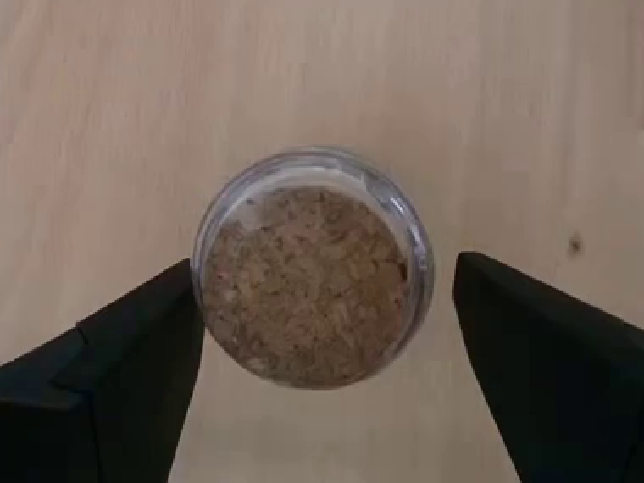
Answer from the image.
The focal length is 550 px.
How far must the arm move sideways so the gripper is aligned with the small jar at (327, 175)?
left by 4 millimetres
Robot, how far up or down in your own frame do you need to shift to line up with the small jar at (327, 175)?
up by 28 millimetres
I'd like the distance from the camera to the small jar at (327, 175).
approx. 83 millimetres
